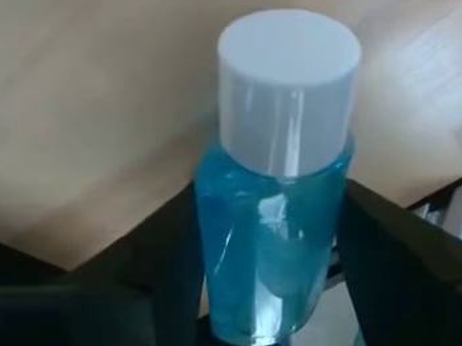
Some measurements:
Is the white cap seen at column 288, row 49 narrow enough for gripper fingers that max out at 0.4 inches? Write 1 for yes and 0 for no.
0
Looking at the picture, is the blue bottle seen at column 270, row 177 down or up from the white cap seen at column 288, row 49? Just say which.
Down.
